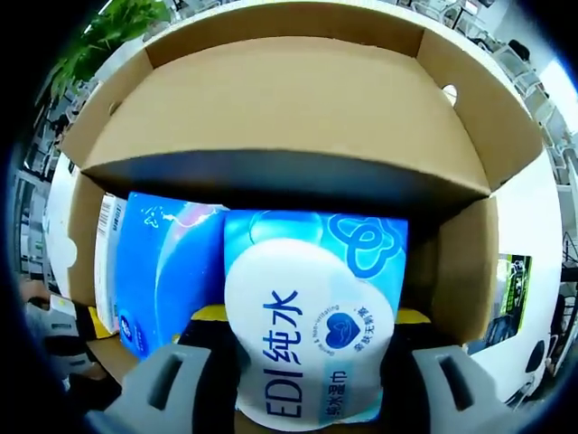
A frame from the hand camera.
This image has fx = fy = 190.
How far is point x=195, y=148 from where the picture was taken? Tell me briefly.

From the viewpoint of this photo, point x=195, y=148 is 6.1 centimeters away.

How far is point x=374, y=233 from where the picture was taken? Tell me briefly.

From the viewpoint of this photo, point x=374, y=233 is 7.7 centimeters away.

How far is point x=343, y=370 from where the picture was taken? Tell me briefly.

From the viewpoint of this photo, point x=343, y=370 is 6.9 centimeters away.

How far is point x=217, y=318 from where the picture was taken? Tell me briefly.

From the viewpoint of this photo, point x=217, y=318 is 7.6 centimeters away.

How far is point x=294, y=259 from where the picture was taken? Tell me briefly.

From the viewpoint of this photo, point x=294, y=259 is 7.3 centimeters away.

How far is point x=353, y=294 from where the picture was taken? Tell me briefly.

From the viewpoint of this photo, point x=353, y=294 is 7.1 centimeters away.

